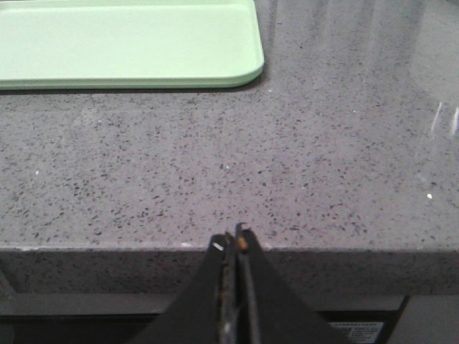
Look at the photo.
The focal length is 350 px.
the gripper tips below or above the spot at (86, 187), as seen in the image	Below
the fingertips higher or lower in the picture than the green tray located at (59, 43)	Lower
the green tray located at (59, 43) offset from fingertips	Left: 18.6 centimetres; up: 5.8 centimetres; forward: 30.6 centimetres
